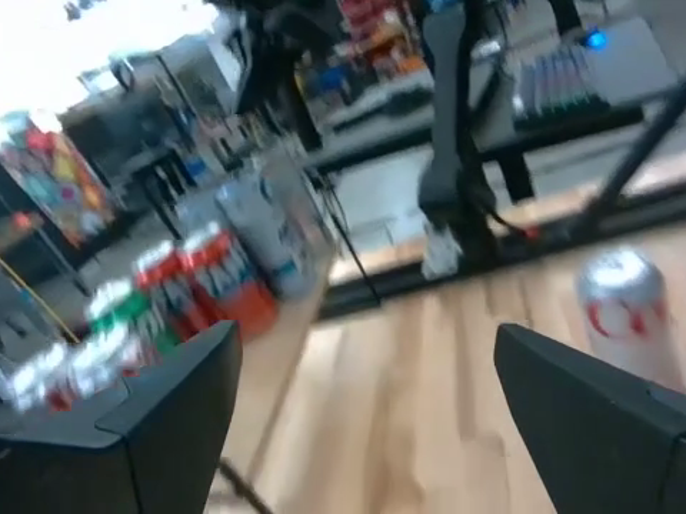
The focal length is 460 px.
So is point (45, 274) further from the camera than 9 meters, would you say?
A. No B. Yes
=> A. No
